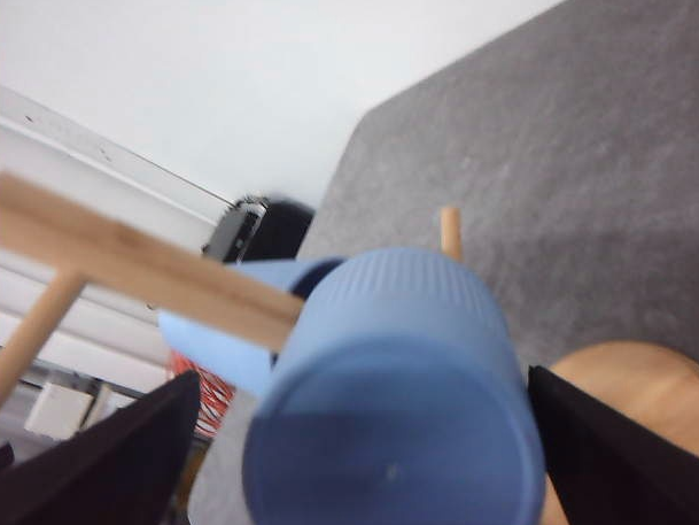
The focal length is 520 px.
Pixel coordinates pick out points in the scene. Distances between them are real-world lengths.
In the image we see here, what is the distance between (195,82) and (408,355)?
4.143 ft

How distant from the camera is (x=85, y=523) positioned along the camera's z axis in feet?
0.269

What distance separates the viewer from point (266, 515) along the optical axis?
10.0 cm

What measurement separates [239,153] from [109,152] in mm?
768

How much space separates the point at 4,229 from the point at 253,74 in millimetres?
987

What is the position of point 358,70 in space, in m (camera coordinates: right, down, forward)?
(0.016, -0.334, 0.905)

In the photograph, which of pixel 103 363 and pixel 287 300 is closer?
pixel 287 300

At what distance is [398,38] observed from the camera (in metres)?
0.781

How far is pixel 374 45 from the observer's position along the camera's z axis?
821 mm

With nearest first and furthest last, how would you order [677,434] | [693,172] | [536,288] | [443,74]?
[677,434] → [693,172] → [536,288] → [443,74]

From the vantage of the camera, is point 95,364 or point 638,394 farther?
point 95,364

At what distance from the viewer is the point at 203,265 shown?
19.4 centimetres

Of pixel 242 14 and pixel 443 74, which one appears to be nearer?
pixel 443 74

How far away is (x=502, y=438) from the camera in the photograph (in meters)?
0.092

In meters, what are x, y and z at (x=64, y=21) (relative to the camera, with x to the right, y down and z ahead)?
(-0.644, -0.546, 1.196)

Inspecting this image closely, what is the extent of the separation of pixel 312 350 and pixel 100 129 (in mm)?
2081

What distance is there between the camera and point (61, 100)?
1783 millimetres

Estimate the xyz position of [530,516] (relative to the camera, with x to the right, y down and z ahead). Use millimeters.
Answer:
(33, 46, 95)

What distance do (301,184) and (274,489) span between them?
4.889 feet

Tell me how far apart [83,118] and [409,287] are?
2.087 meters

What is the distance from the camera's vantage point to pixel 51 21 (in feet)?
4.027

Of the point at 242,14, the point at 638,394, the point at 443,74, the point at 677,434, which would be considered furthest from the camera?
the point at 242,14

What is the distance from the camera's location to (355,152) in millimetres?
963
